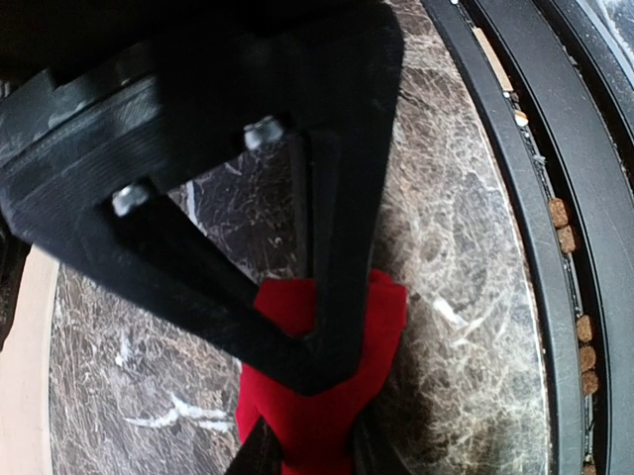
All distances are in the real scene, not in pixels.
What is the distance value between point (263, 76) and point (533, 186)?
83 millimetres

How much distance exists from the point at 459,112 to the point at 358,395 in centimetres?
8.8

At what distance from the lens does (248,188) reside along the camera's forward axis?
123mm

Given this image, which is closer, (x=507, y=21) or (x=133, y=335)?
(x=507, y=21)

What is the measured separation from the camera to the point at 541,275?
80 mm

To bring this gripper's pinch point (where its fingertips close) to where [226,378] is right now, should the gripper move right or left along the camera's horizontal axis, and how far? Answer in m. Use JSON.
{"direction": "left", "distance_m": 0.033}

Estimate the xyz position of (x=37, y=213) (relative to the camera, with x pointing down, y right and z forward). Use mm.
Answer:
(-4, -38, 37)

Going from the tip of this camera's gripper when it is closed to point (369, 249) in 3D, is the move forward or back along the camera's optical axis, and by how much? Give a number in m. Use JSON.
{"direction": "back", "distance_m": 0.028}

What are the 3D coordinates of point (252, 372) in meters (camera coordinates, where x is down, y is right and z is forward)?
(0.034, -0.014, 0.082)

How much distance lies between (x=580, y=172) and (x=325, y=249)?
0.081 metres

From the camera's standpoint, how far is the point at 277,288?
0.258 ft

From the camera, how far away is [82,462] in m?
0.156

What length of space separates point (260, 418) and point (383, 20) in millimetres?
93

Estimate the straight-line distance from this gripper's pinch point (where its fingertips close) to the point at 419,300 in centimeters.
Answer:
4.5

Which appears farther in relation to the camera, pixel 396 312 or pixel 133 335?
pixel 133 335

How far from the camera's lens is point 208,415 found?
118 mm

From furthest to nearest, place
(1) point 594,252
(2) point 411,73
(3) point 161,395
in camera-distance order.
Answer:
(3) point 161,395
(2) point 411,73
(1) point 594,252

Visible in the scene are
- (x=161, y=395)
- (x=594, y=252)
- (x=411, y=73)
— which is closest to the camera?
(x=594, y=252)

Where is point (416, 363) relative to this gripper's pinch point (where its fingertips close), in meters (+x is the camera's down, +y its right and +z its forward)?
(-0.016, 0.029, 0.001)

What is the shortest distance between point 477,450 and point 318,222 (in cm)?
8.3

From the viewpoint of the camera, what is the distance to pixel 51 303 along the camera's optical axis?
0.582ft

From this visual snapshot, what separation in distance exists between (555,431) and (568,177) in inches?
2.95

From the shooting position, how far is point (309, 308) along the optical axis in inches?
2.99

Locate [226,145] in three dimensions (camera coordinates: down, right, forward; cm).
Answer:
(-1.2, -1.1, 4.3)

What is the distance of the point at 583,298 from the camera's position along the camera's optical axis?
0.077 metres

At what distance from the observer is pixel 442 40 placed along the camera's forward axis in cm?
9.9
